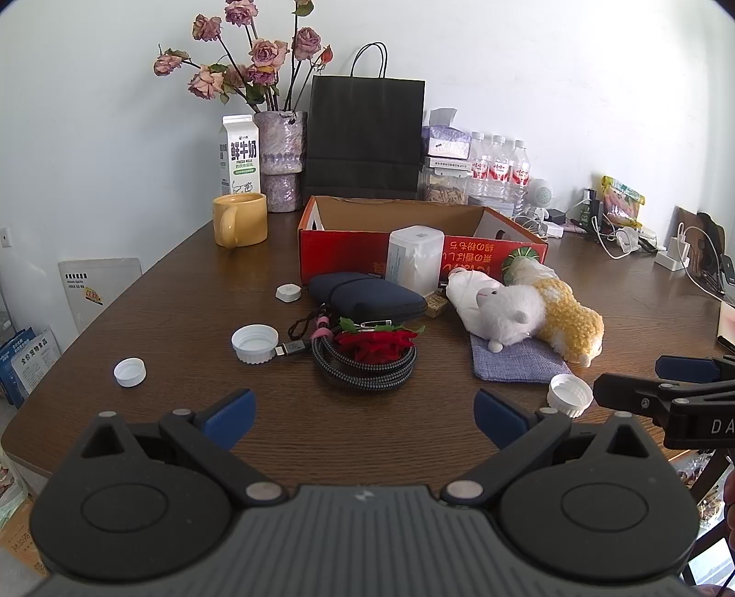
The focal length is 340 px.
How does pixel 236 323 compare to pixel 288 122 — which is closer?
pixel 236 323

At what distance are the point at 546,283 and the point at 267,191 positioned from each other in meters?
0.638

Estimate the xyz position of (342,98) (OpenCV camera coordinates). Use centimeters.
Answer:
(-4.9, -45.5, 65.2)

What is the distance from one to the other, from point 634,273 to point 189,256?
86.7cm

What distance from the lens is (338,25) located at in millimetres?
636

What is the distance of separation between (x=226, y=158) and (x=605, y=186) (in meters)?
1.033

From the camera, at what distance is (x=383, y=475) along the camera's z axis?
0.631 ft

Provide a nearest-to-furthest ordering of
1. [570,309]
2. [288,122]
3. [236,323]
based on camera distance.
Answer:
[570,309] → [236,323] → [288,122]

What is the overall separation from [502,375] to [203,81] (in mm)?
690

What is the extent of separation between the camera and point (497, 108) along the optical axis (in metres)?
0.744

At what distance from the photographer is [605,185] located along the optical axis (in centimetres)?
80.3

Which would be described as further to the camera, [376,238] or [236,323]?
[376,238]

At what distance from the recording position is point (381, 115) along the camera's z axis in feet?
2.185

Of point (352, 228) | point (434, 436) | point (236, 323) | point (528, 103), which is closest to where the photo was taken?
point (434, 436)

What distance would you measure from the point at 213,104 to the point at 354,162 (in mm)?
423

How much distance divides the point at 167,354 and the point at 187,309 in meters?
0.086

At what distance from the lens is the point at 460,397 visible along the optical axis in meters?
0.255

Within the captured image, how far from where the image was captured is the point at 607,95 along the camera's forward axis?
69.8cm

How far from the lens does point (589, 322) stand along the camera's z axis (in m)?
0.273

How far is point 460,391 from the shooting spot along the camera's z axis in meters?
0.262

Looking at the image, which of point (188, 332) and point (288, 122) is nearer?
point (188, 332)

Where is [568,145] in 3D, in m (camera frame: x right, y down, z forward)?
(0.587, -0.465, 0.784)

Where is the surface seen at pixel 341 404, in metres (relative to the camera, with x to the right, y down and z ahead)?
(-0.017, 0.073, 0.245)
